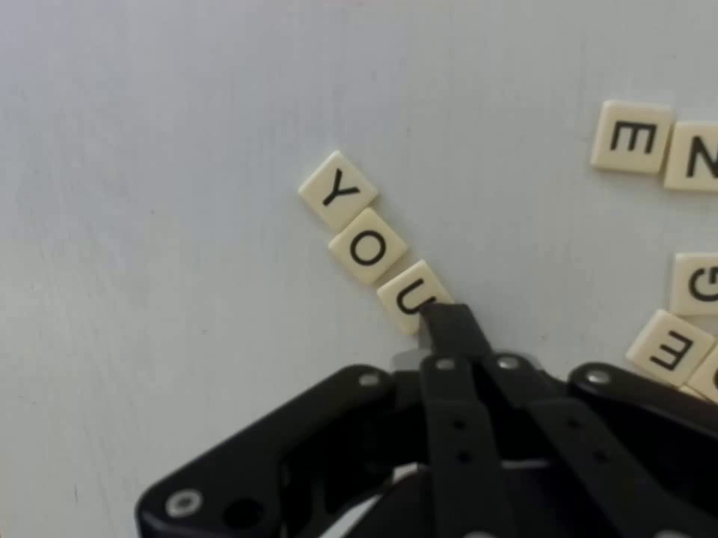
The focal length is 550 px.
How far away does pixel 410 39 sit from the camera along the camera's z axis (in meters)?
0.160

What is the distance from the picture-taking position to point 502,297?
6.81 inches

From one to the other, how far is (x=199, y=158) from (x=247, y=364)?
2.78 inches

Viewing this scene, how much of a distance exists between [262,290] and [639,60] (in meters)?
0.131

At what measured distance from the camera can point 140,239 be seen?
0.183 m

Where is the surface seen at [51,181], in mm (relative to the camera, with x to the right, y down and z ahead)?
(-103, -29, 183)

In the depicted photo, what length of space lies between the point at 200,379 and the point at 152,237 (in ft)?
0.172

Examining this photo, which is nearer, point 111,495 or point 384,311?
point 384,311

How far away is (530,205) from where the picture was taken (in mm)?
166

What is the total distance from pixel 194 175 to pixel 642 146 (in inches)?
5.29

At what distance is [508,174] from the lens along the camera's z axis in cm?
16.5

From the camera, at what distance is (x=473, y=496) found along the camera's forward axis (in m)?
0.078

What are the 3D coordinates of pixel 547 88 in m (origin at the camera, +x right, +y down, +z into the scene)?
(0.054, -0.052, 0.159)

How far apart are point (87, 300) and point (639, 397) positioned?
172 mm

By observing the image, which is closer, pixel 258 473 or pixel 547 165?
pixel 258 473

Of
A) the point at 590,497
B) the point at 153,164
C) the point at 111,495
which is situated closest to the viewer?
the point at 590,497

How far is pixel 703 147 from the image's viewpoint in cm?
15.4

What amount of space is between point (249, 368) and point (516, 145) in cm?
11.3

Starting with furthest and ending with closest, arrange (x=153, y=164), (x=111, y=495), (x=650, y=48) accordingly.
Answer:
(x=111, y=495) → (x=153, y=164) → (x=650, y=48)

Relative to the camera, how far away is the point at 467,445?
92 millimetres

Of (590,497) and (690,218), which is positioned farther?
(690,218)

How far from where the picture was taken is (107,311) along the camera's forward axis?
0.626ft

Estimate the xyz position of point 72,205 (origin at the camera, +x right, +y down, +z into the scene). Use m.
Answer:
(-0.097, -0.021, 0.184)
